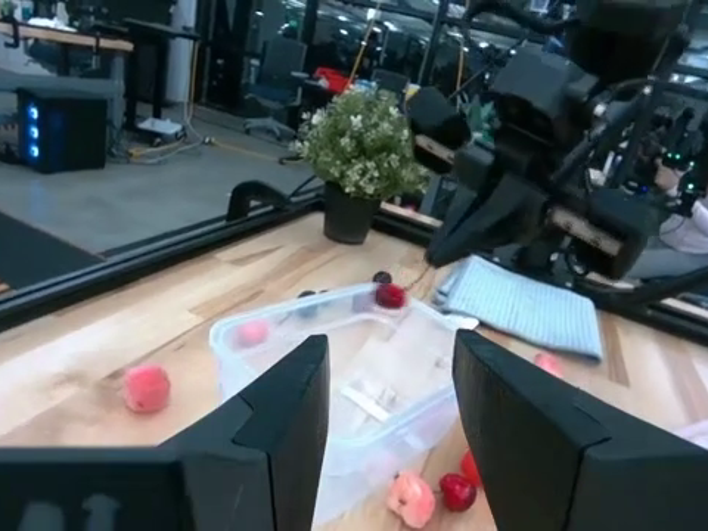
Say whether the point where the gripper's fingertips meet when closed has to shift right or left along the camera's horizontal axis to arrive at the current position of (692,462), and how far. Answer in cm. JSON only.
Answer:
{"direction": "right", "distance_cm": 2.1}

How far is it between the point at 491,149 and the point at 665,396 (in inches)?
14.55

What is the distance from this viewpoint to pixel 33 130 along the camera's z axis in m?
2.938

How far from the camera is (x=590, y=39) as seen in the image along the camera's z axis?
0.988 feet

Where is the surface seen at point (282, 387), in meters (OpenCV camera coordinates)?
(-0.012, 0.020, 0.077)

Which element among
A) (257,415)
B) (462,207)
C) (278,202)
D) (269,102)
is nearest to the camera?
(257,415)

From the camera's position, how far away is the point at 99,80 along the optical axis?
3.321 m

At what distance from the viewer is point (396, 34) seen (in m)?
4.494

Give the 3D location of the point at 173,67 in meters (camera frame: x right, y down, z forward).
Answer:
(-1.717, -1.884, 4.493)

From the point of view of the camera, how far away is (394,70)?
14.941ft

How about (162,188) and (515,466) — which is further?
(162,188)

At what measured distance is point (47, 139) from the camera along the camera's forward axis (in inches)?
117.18

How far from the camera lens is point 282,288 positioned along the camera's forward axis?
53.1cm

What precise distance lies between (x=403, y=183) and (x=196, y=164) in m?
3.747

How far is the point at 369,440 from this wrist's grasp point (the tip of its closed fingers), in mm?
136

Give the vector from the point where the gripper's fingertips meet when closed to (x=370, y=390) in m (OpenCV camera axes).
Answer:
(0.006, 0.083, 0.287)

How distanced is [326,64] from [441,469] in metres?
5.055

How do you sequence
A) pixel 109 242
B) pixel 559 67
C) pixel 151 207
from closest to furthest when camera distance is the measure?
pixel 559 67 < pixel 109 242 < pixel 151 207

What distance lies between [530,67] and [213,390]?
0.307 m

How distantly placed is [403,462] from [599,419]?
0.871 ft

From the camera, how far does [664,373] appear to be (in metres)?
0.556

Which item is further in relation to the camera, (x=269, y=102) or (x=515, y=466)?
(x=269, y=102)

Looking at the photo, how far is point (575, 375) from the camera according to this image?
19.78 inches

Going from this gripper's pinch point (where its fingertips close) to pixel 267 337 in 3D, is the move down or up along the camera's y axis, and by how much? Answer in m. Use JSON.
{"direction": "down", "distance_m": 0.027}

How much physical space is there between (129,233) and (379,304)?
2.471m

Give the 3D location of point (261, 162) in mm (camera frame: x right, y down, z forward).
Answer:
(-887, -984, 4577)
